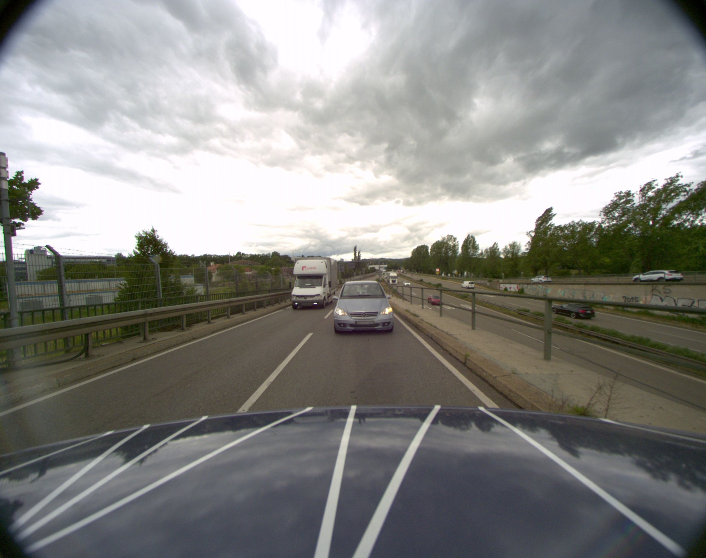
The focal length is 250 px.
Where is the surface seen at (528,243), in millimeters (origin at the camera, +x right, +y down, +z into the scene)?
(43419, -9408, 62042)

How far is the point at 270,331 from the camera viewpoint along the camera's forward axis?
8.66 meters

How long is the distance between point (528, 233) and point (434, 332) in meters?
68.9

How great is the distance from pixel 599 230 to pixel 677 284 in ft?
77.8

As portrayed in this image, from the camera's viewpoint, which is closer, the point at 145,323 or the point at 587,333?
the point at 145,323

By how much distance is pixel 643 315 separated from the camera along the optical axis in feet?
96.0

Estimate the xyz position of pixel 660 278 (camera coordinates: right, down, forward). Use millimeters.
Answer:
(37919, -391, 30688)

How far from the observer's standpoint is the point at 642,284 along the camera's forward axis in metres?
30.0

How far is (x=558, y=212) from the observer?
65.2 meters

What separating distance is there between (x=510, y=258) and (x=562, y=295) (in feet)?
132

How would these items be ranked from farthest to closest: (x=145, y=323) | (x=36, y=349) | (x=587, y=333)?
(x=587, y=333), (x=145, y=323), (x=36, y=349)

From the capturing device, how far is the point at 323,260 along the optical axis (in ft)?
52.6

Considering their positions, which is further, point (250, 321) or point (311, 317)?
point (311, 317)

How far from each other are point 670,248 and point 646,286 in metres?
17.8

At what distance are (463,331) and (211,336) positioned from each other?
767cm

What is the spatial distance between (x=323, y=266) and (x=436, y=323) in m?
8.62

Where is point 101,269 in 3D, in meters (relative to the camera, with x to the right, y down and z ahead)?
(-6.14, -0.29, 6.02)

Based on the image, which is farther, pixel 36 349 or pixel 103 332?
pixel 103 332

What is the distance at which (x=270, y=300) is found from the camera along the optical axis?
1667cm

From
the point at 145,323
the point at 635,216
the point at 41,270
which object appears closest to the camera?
the point at 41,270

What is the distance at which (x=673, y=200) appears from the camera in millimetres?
39758

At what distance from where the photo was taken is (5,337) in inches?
163

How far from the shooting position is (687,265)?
3407 cm
